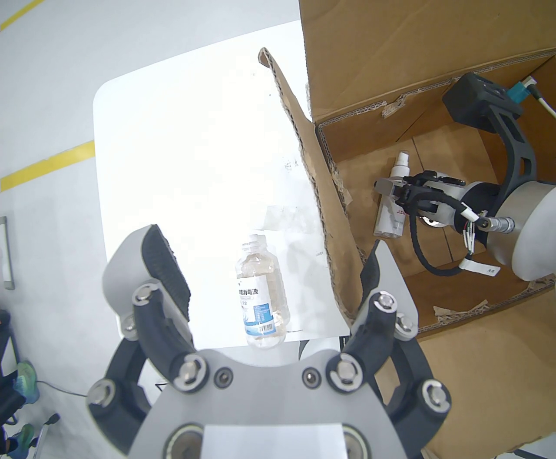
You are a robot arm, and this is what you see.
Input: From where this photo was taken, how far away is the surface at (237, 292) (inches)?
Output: I'd say 15.2 in.
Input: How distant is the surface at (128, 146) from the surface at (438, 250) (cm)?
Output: Best guess: 62.0 cm.
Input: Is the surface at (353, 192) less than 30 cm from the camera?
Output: No.
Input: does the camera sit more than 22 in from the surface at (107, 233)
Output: No.
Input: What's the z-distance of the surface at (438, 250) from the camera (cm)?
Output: Looks like 33.5 cm.
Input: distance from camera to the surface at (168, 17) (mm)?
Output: Its depth is about 1069 mm.
